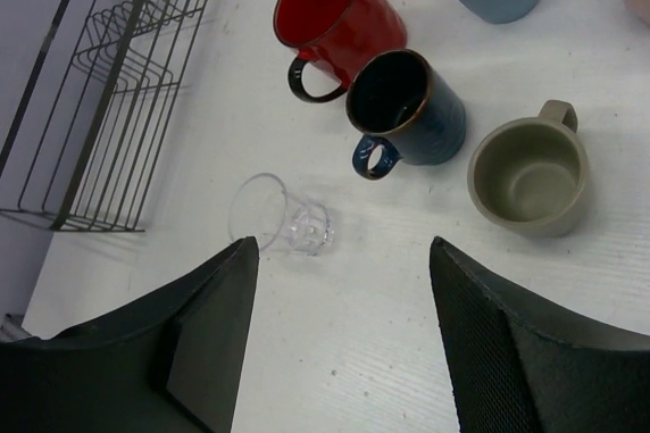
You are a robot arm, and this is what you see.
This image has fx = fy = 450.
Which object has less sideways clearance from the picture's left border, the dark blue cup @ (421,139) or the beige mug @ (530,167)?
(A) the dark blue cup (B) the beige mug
A
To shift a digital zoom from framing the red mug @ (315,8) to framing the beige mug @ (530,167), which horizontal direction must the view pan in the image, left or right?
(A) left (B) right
B
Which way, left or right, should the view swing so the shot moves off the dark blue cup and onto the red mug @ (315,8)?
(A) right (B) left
B
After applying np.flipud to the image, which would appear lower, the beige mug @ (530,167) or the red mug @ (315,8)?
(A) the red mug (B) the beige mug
A
